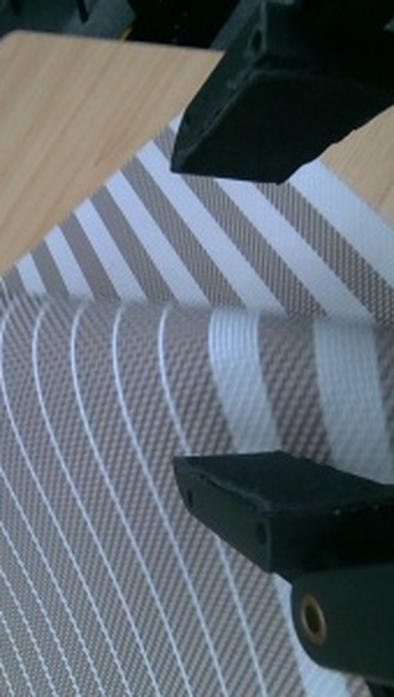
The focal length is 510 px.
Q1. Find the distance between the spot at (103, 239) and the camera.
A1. Around 25.7 cm.

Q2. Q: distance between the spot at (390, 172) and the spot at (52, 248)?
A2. Around 17.0 cm.

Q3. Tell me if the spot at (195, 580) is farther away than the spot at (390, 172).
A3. No.

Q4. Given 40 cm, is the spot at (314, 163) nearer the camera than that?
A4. Yes.

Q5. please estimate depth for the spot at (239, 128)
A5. Around 8.3 cm.

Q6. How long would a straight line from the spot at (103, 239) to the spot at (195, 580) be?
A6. Around 16.8 cm.

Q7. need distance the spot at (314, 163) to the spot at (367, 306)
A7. Around 7.1 cm.

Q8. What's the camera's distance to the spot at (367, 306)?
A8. Around 18.5 cm.

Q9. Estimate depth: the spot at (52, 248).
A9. Around 27.2 cm.

